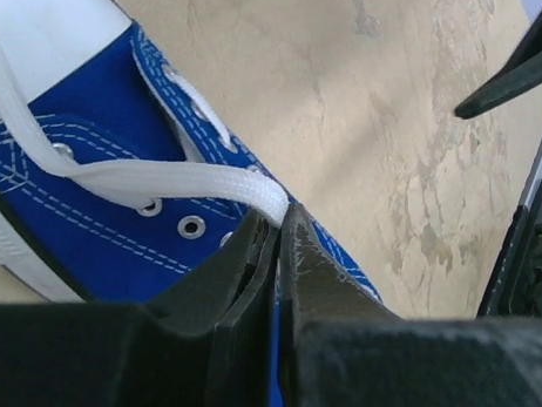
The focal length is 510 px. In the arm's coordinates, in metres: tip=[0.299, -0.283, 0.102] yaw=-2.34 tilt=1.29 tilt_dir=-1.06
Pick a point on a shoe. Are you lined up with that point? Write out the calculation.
Shoe: at (107, 142)
Spot straight below the gripper: (192, 231)
Gap right in the picture ≈ -0.034 m
Gap up in the picture ≈ 0.025 m
Picture right, in the arm's axes = (cos(yaw), sin(yaw)) = (cos(-2.34), sin(-2.34)) = (-0.696, -0.718)
Picture up, in the arm's axes = (-sin(yaw), cos(yaw)) = (0.718, -0.696)
Move = gap right · picture right + gap up · picture up = -0.034 · (-0.696, -0.718) + 0.025 · (0.718, -0.696) = (0.042, 0.007) m
New position = tip + move = (0.299, -0.283) + (0.042, 0.007) = (0.341, -0.276) m
Length of the move = √(0.042² + 0.007²) = 0.043 m
Lined up (within 0.02 m)? 0.043 ≥ 0.02, so no
